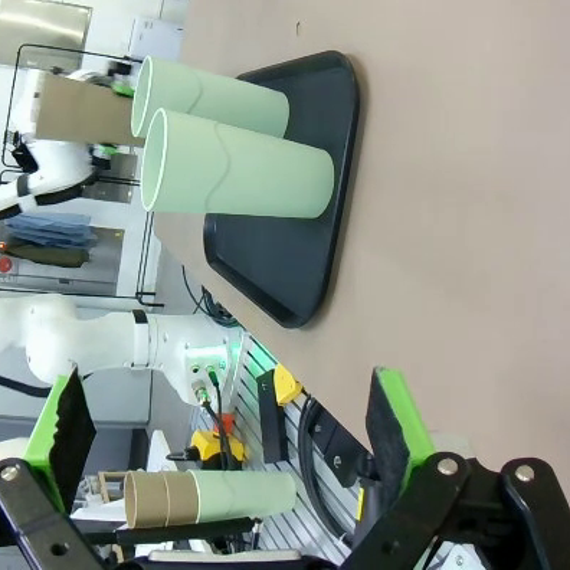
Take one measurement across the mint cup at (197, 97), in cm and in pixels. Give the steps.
Real size ~ 16.4 cm
Endpoints: (134, 97), (285, 97)
Size in the image = 285 - 134 = 151 px
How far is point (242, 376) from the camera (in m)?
0.935
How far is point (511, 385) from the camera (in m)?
0.253
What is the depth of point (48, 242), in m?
4.122
